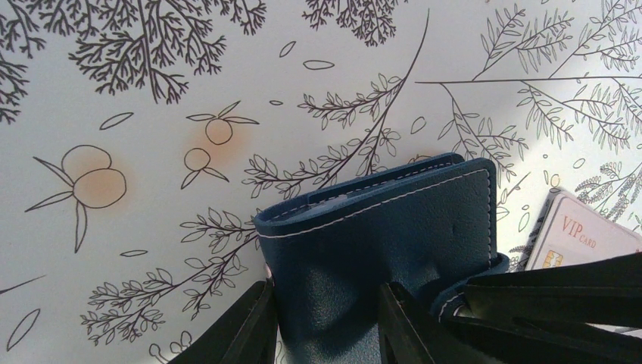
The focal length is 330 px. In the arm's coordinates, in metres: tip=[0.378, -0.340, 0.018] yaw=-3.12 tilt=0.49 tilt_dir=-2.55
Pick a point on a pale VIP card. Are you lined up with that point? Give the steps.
Pale VIP card: at (581, 238)
Going straight down, the gripper lands at: (328, 299)
Offset right in the picture ≈ 0.129 m
Offset up in the picture ≈ -0.004 m
Picture right, in the arm's axes = (cos(yaw), sin(yaw)) = (cos(-3.12), sin(-3.12)) = (-1.000, -0.022)
Picture up, in the arm's axes = (-sin(yaw), cos(yaw)) = (0.022, -1.000)
Move = offset right × picture right + offset up × picture up = 0.129 × (-1.000, -0.022) + (-0.004) × (0.022, -1.000) = (-0.129, 0.001) m
New position = tip + move = (0.378, -0.340) + (-0.129, 0.001) = (0.249, -0.339) m
Length of the move = √((-0.129)² + 0.001²) = 0.129 m
Lined up (within 0.02 m)? 0.129 ≥ 0.02, so no
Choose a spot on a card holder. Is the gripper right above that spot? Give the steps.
Card holder: at (395, 227)
Going straight down, the gripper lands at: (328, 299)
Offset right in the picture ≈ 0.016 m
Offset up in the picture ≈ 0.022 m
Picture right, in the arm's axes = (cos(yaw), sin(yaw)) = (cos(-3.12), sin(-3.12)) = (-1.000, -0.022)
Picture up, in the arm's axes = (-sin(yaw), cos(yaw)) = (0.022, -1.000)
Move = offset right × picture right + offset up × picture up = 0.016 × (-1.000, -0.022) + 0.022 × (0.022, -1.000) = (-0.016, -0.022) m
New position = tip + move = (0.378, -0.340) + (-0.016, -0.022) = (0.362, -0.362) m
Length of the move = √((-0.016)² + (-0.022)²) = 0.027 m
Lined up (within 0.02 m)? 0.027 ≥ 0.02, so no
